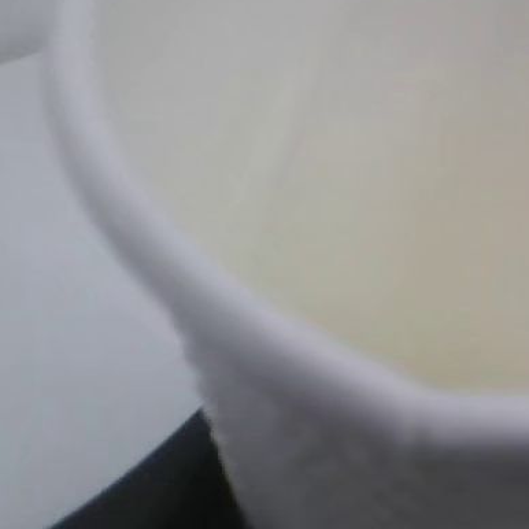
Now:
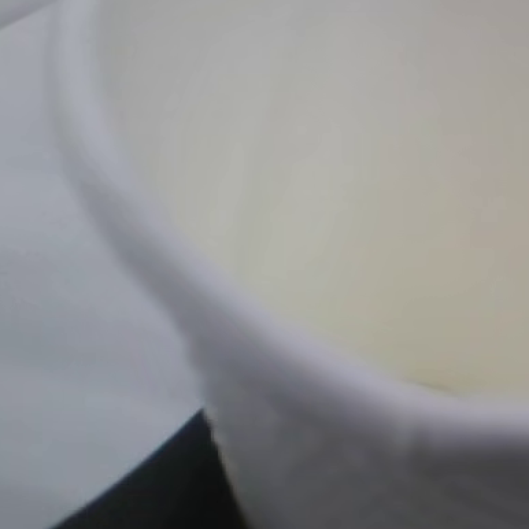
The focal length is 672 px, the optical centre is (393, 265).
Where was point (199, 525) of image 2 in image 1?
on the gripper
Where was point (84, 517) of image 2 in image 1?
on the gripper
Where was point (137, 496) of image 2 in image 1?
on the gripper
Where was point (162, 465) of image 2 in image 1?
on the gripper
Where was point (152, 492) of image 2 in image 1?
on the gripper
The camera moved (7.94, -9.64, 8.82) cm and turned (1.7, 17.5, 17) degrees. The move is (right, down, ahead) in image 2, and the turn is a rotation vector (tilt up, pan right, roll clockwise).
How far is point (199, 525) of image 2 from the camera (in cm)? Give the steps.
Same point in image 1: it moves with the camera, so can't triangulate
Depth by eye ≈ 8.8 cm
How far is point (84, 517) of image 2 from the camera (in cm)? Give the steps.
Same point in image 1: it moves with the camera, so can't triangulate
Depth by eye ≈ 7.5 cm
